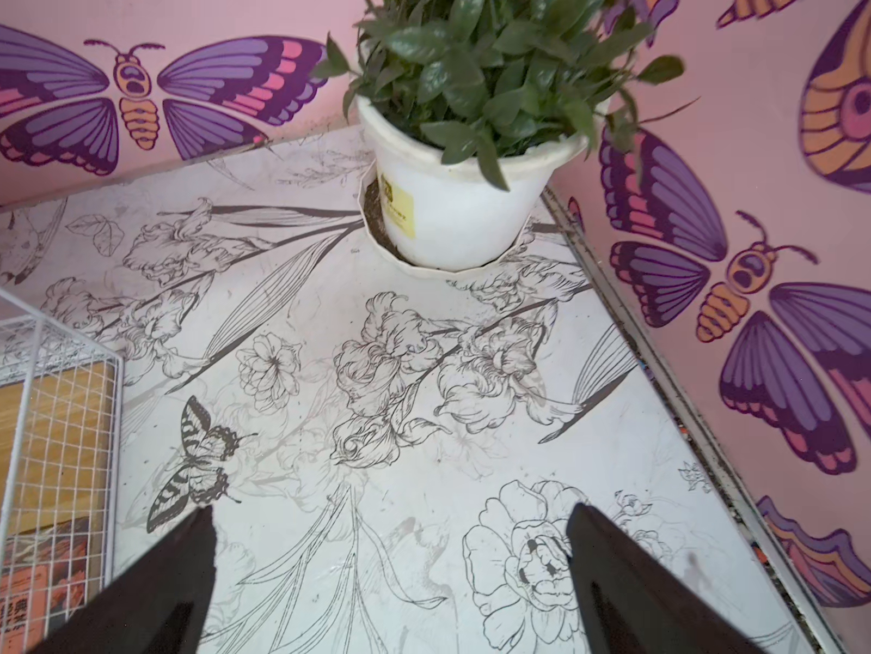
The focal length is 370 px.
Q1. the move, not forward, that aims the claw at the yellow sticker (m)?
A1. 0.000 metres right, 0.040 metres up

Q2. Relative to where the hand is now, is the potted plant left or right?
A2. right

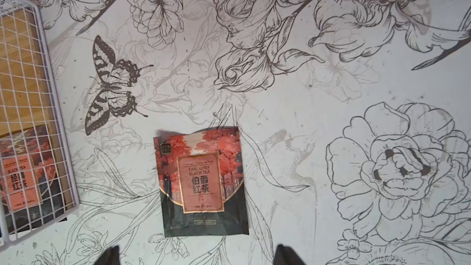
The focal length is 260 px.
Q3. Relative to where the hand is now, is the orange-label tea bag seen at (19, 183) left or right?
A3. left

